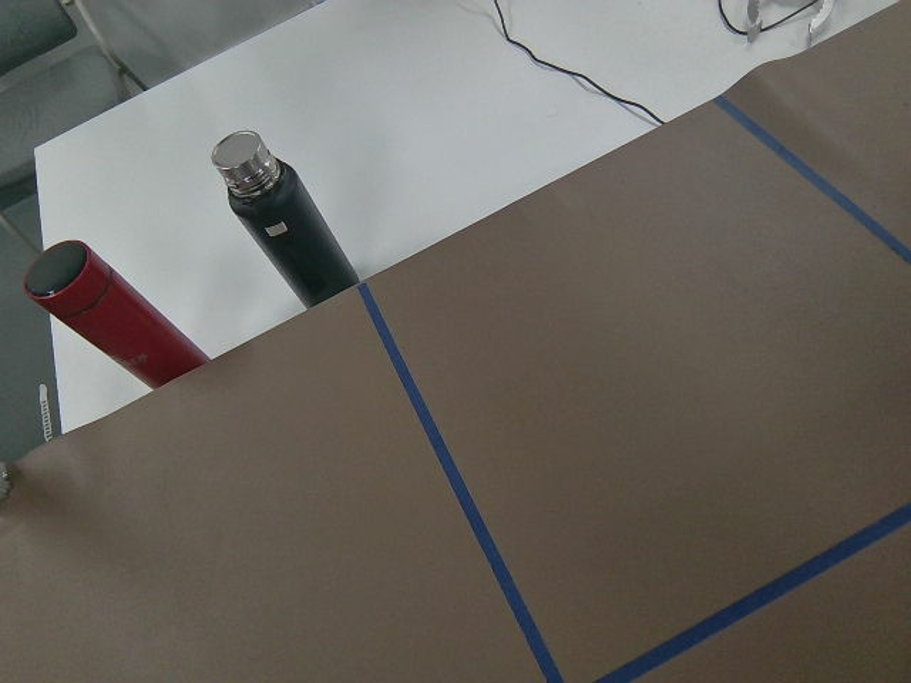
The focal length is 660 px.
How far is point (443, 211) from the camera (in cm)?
80.8
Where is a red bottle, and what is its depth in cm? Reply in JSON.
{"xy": [71, 281], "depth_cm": 55.8}
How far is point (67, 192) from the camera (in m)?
1.004
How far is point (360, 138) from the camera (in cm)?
91.1
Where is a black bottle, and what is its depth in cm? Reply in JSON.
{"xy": [271, 199], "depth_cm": 60.6}
